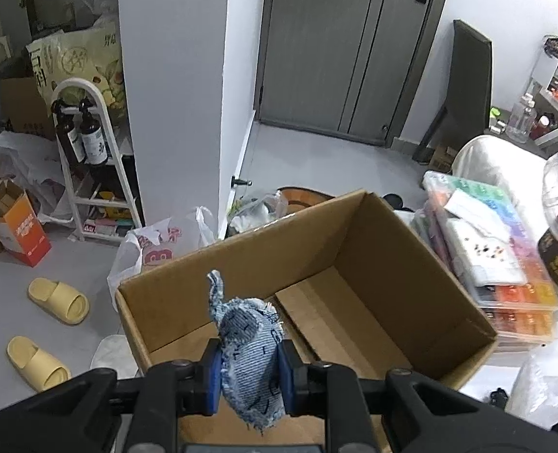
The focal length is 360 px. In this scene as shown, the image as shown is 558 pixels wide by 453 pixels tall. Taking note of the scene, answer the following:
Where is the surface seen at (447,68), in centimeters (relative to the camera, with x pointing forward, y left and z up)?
(152.3, -83.6, 79.5)

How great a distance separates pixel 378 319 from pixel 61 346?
3.201ft

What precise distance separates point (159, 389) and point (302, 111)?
1.871 metres

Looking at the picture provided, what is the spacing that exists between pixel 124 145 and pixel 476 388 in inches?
38.14

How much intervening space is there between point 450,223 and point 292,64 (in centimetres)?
154.2

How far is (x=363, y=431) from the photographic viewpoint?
0.064m

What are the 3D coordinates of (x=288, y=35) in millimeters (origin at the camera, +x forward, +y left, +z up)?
(1535, -58, 906)

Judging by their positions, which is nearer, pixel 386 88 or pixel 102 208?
pixel 102 208

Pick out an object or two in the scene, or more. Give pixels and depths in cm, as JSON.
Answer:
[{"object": "white bottle rack", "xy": [68, 182], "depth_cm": 97.9}, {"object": "open cardboard box", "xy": [401, 249], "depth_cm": 26.4}]

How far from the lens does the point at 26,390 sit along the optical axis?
768 mm

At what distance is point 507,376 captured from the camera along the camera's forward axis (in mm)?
289

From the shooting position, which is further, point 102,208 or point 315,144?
point 315,144

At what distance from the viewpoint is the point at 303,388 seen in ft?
0.316

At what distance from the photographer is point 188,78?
772mm

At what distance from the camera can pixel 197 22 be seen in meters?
0.671

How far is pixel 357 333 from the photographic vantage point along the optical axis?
0.294 m

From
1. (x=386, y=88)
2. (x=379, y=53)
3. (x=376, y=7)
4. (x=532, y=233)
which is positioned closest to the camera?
(x=532, y=233)

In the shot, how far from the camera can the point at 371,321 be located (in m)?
0.307
